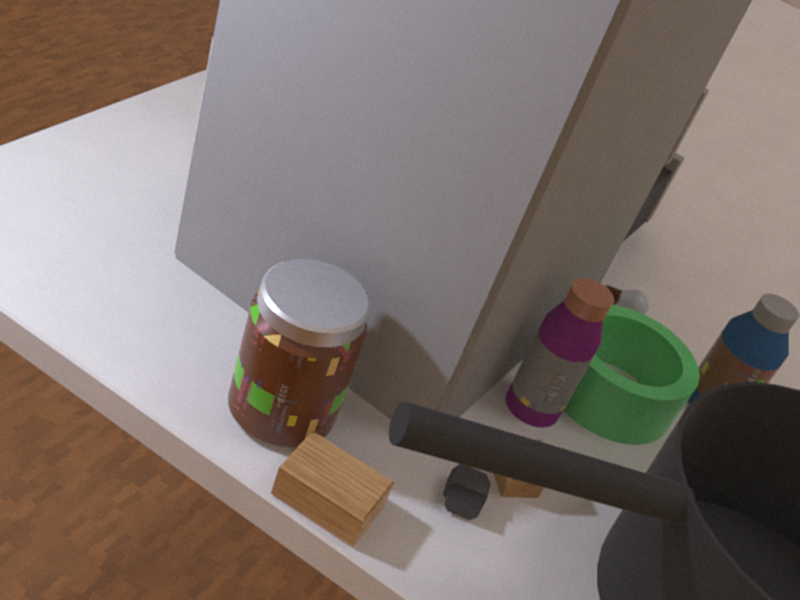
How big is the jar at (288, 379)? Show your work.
Actual span ≈ 11.7 cm
Endpoints: (267, 442), (327, 263)
Span in the image = √((327 − 267)² + (442 − 263)²) = 189 px
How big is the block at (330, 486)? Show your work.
Actual span ≈ 6.2 cm
Endpoints: (287, 458), (375, 516)
Span in the image = √((375 − 287)² + (516 − 458)²) = 105 px
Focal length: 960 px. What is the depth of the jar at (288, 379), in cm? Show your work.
Depth = focal length × actual span ÷ span in the image = 960 × 11.7 ÷ 189 = 59.4 cm
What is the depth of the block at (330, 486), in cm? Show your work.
Depth = focal length × actual span ÷ span in the image = 960 × 6.2 ÷ 105 = 56.7 cm
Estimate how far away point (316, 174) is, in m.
0.606
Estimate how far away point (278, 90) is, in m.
0.597
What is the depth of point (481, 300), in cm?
57.0
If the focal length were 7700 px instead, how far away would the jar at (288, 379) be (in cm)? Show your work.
Depth = focal length × actual span ÷ span in the image = 7700 × 11.7 ÷ 189 = 476.7 cm
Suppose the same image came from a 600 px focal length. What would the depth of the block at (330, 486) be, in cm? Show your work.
Depth = focal length × actual span ÷ span in the image = 600 × 6.2 ÷ 105 = 35.4 cm
